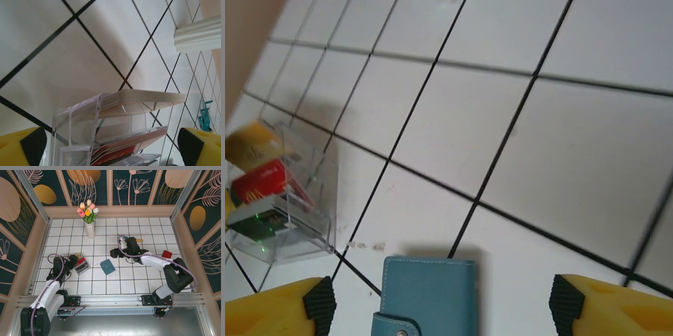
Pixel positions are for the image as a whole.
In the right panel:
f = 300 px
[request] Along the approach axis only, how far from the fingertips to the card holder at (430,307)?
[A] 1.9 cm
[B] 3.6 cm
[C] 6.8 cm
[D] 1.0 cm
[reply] [C] 6.8 cm
